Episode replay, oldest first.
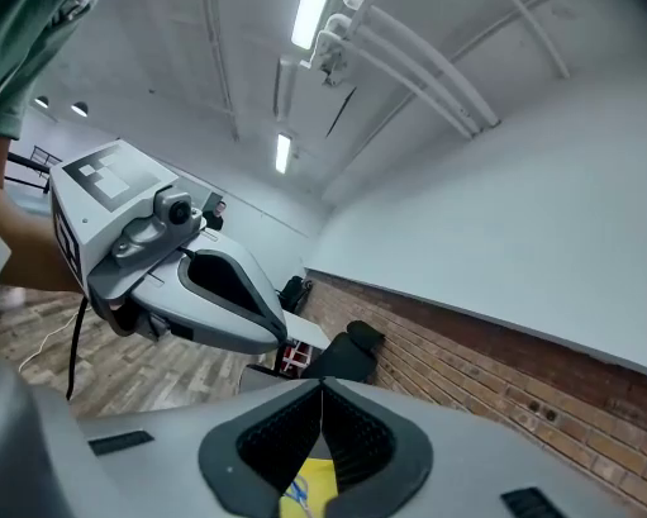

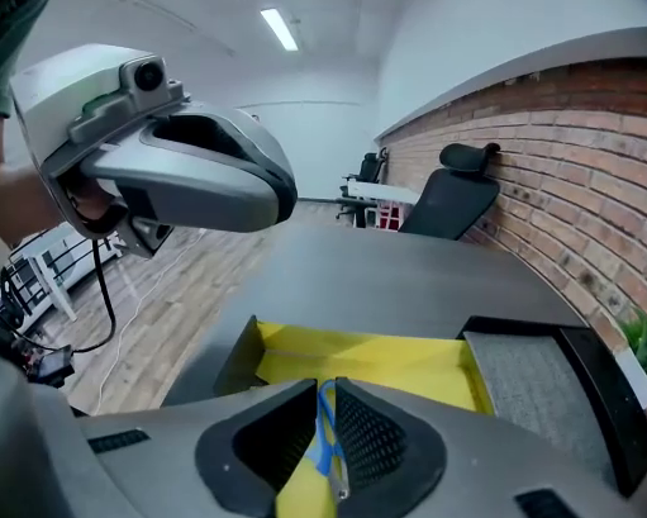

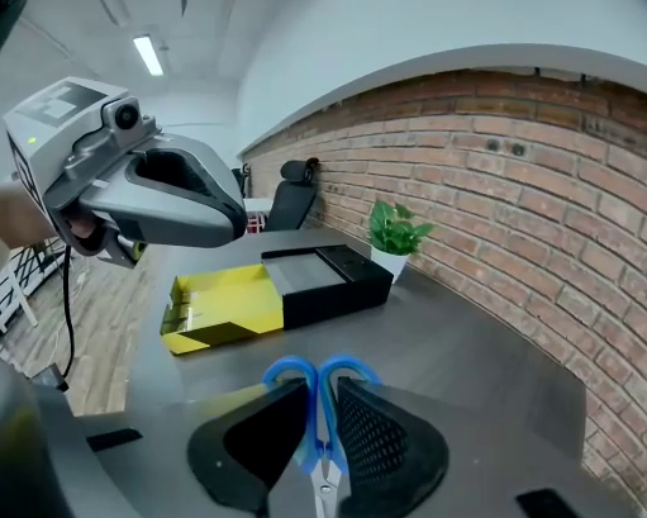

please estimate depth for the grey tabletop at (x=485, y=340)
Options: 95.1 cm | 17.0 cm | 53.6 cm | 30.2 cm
30.2 cm
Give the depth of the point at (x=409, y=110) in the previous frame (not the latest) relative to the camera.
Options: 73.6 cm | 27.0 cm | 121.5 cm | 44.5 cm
121.5 cm
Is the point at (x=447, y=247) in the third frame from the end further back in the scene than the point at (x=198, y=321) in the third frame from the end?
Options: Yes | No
Yes
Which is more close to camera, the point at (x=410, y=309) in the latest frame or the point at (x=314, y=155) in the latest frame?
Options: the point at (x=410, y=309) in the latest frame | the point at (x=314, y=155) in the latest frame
the point at (x=410, y=309) in the latest frame
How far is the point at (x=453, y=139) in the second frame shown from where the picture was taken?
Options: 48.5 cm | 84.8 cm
84.8 cm
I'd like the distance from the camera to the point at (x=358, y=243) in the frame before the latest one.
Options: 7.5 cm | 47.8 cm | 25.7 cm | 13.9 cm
47.8 cm
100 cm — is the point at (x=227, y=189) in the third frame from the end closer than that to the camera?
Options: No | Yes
No
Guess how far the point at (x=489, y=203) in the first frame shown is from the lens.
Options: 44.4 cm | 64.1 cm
64.1 cm
